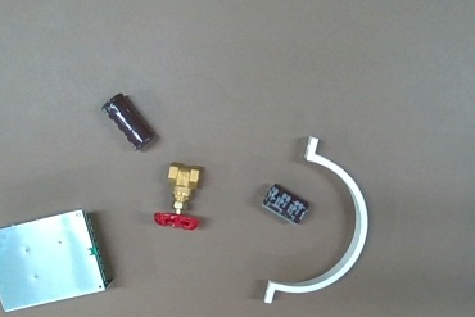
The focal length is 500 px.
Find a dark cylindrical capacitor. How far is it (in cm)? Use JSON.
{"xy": [121, 111], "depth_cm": 55.4}
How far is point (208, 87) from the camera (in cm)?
56.6
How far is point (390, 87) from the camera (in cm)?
55.5
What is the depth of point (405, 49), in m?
0.547
